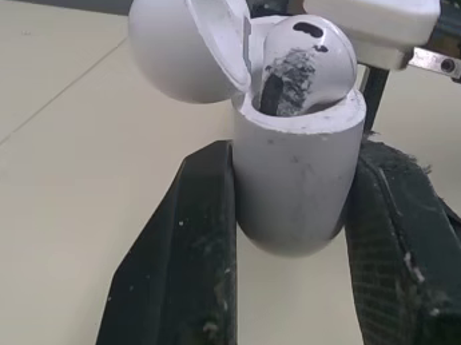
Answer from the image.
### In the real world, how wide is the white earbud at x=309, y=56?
1.4 cm

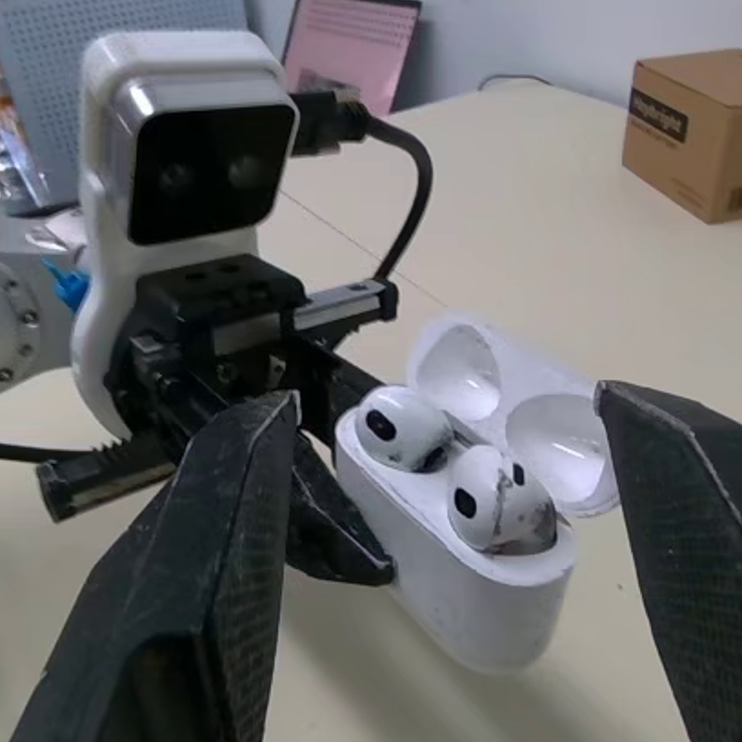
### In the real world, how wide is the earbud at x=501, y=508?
1.7 cm

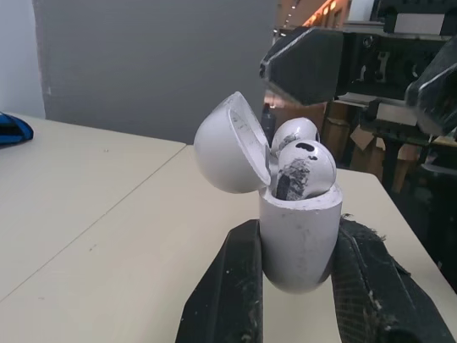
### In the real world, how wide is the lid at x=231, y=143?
1.8 cm

